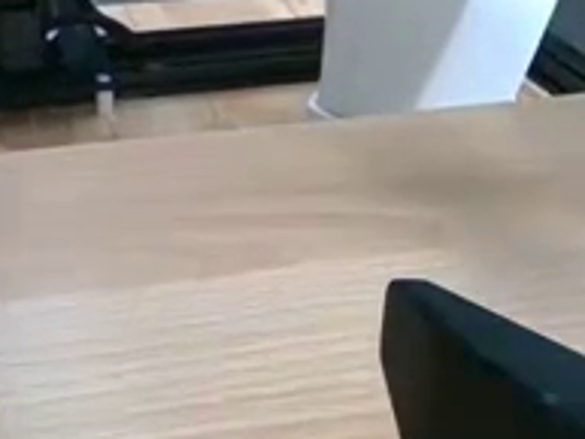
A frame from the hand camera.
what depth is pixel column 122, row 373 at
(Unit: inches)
It's 9.0 inches away.
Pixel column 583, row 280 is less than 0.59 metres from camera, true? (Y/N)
Y
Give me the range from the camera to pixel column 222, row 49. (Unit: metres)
0.725 metres, roughly.
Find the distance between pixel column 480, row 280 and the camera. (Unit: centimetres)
27.3 centimetres.
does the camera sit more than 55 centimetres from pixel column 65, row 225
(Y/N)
N
